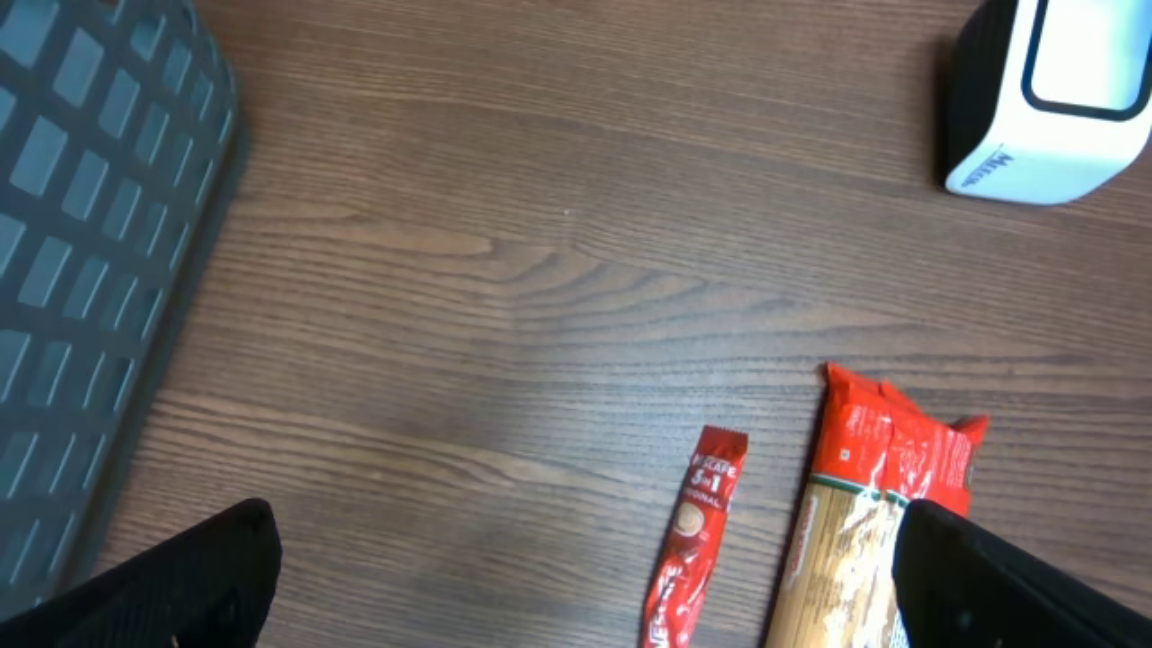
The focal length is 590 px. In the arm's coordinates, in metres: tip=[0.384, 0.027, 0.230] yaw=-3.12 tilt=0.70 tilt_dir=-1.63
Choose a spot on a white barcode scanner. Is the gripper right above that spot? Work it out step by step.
White barcode scanner: at (1050, 116)
Spot straight below the gripper: (548, 490)
Error right in the image ≈ 0.272 m
Error up in the image ≈ 0.202 m
Image right, in the arm's axes = (cos(yaw), sin(yaw)) = (cos(-3.12), sin(-3.12)) = (-1.000, -0.022)
Image up, in the arm's axes = (-sin(yaw), cos(yaw)) = (0.022, -1.000)
Move = error right · image right + error up · image up = 0.272 · (-1.000, -0.022) + 0.202 · (0.022, -1.000) = (-0.268, -0.208) m
Goal = tip + move = (0.384, 0.027) + (-0.268, -0.208) = (0.116, -0.181) m
Length of the move = √((-0.268)² + (-0.208)²) = 0.339 m
Lined up (within 0.02 m)? 0.339 ≥ 0.02, so no
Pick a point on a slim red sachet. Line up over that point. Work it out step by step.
Slim red sachet: at (674, 603)
Spot straight below the gripper: (548, 490)
Error right in the image ≈ 0.066 m
Error up in the image ≈ -0.056 m
Image right, in the arm's axes = (cos(yaw), sin(yaw)) = (cos(-3.12), sin(-3.12)) = (-1.000, -0.022)
Image up, in the arm's axes = (-sin(yaw), cos(yaw)) = (0.022, -1.000)
Move = error right · image right + error up · image up = 0.066 · (-1.000, -0.022) + (-0.056) · (0.022, -1.000) = (-0.067, 0.055) m
Goal = tip + move = (0.384, 0.027) + (-0.067, 0.055) = (0.317, 0.082) m
Length of the move = √((-0.067)² + 0.055²) = 0.087 m
Lined up already (within 0.02 m)? 0.087 ≥ 0.02, so no
